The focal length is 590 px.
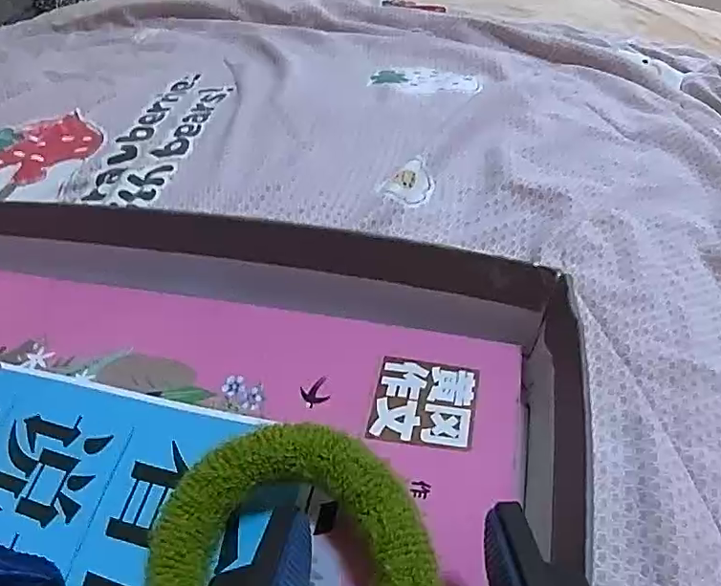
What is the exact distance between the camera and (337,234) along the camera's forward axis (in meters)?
0.199

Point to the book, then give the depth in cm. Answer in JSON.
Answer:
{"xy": [121, 314], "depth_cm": 20.8}

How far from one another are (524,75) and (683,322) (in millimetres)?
264

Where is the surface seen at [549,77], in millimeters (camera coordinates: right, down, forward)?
(137, -165, 405)

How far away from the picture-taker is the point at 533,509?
0.145 metres

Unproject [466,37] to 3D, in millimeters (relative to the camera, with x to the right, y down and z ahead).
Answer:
(89, -230, 483)

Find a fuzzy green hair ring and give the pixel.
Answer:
(313, 563)

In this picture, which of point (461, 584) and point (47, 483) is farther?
point (47, 483)

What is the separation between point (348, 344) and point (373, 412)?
2.9cm

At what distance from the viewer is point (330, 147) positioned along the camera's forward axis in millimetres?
311

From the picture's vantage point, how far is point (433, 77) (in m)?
0.395

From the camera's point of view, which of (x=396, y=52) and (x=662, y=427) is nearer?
(x=662, y=427)

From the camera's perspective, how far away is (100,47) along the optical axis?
0.495 metres

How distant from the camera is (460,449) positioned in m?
0.164

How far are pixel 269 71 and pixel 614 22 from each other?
57.6 cm

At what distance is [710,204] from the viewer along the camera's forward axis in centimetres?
27.6

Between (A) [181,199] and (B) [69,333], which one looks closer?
(B) [69,333]

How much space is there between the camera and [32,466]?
0.158 m

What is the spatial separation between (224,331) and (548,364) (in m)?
0.109

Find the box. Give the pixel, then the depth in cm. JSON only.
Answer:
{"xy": [236, 238], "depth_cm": 20.7}
